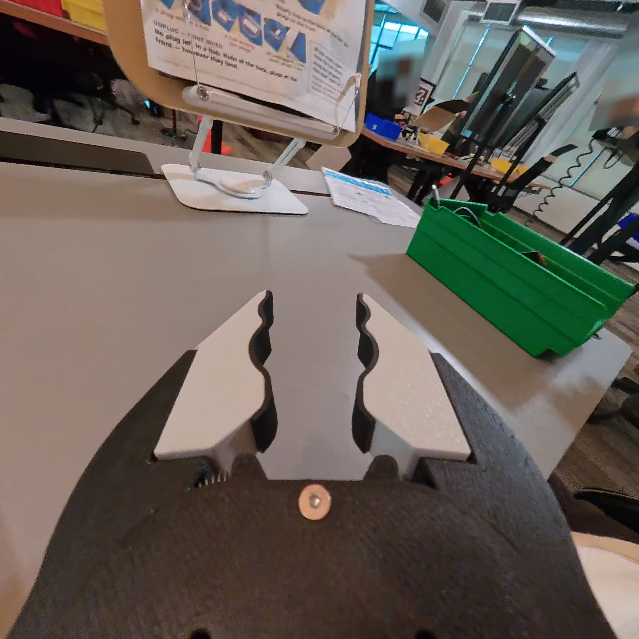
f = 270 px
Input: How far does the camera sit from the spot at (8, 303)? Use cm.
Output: ~20.3 cm
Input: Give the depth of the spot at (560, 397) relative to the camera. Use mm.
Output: ~326 mm
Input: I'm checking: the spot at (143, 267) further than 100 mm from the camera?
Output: yep
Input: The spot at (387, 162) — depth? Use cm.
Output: ~259.6 cm
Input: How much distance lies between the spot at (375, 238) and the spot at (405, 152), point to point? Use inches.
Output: ~83.9 in
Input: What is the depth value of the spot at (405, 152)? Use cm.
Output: ~218.2 cm
